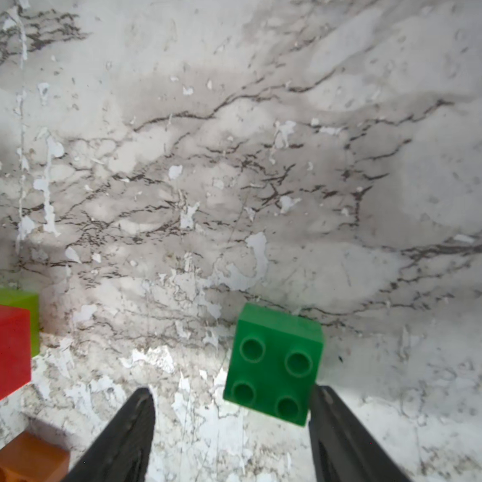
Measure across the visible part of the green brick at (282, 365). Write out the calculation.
Actual span ≈ 2.8 cm
Opposite edges: (232, 353), (316, 374)
Apparent span = √((316 − 232)² + (374 − 353)²) = 87 px
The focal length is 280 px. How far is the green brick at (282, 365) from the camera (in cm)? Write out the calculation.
Distance = focal length × actual span / apparent span = 280 × 2.8 / 87 = 9.0 cm
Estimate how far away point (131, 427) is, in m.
0.08
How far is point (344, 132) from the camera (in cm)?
10.8
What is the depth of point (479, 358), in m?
0.10
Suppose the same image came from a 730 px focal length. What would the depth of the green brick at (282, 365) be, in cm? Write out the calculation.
Distance = focal length × actual span / apparent span = 730 × 2.8 / 87 = 23.5 cm
